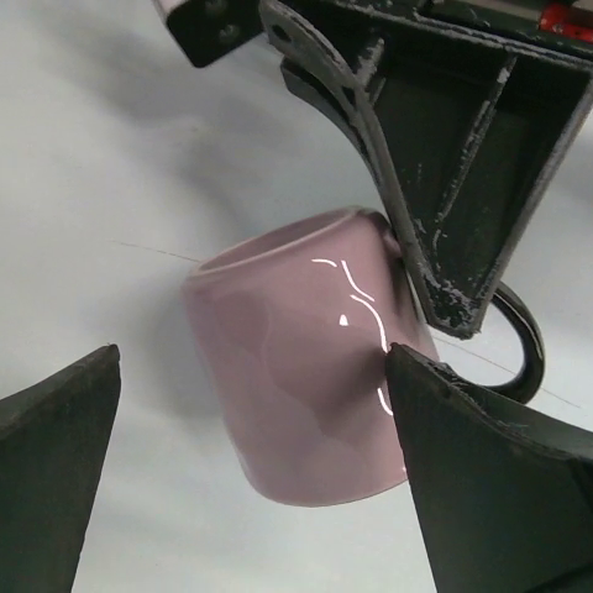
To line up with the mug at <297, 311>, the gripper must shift right.
